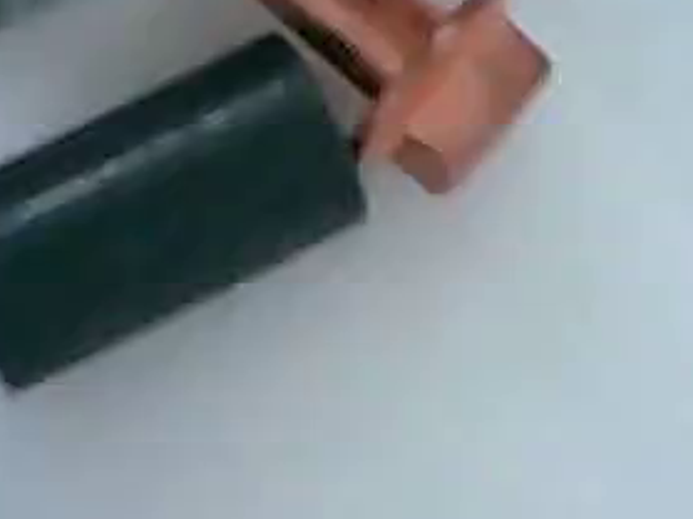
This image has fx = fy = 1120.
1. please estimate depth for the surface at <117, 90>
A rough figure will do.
25 cm.
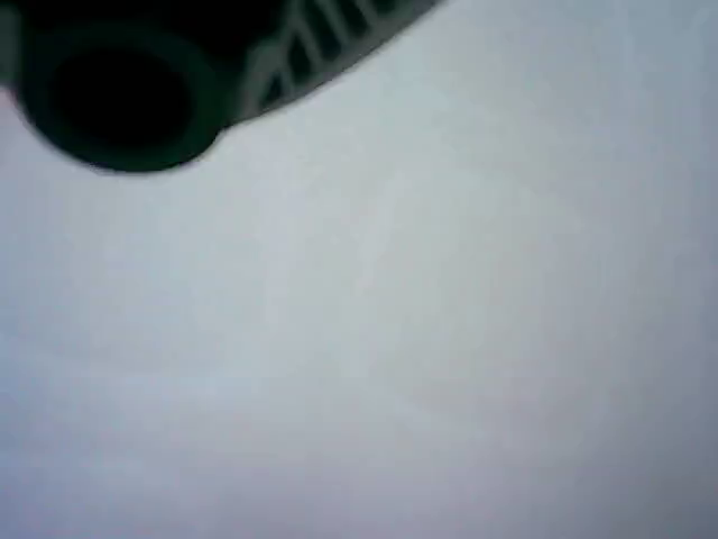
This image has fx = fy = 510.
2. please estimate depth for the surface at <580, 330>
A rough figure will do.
23 cm.
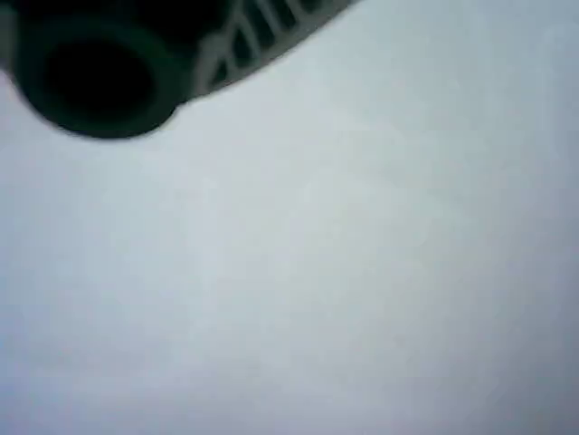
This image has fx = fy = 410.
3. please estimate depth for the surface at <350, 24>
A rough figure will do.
19 cm.
